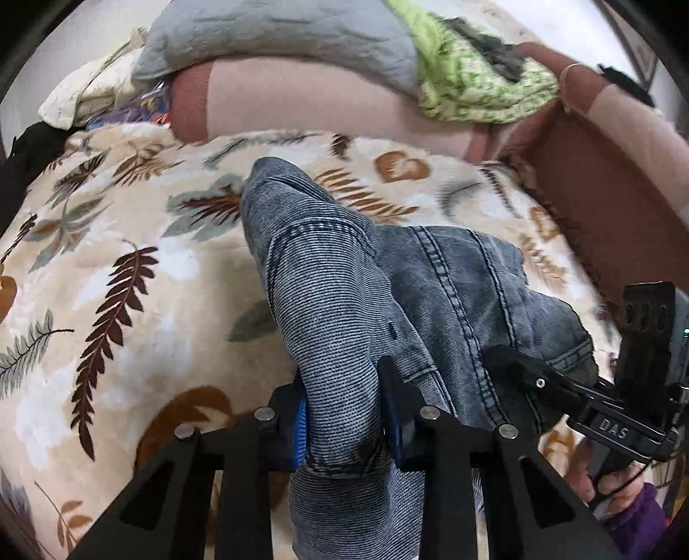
- How far away does pixel x=313, y=73 sit from the point where this was shot?
- 38.6 centimeters.
- Depth of the green patterned cloth @ x=474, y=86 from the viewer?
- 34.8 centimeters.
- Of the two, the blue-grey denim pants @ x=430, y=301 and pixel x=187, y=309, which one is farther back?
- Pixel x=187, y=309.
- what is distance of pixel x=259, y=89 to the camera
- 37.9 centimeters.
- How much extra depth does pixel x=295, y=297 have over pixel x=224, y=433?
- 3.2 centimeters.
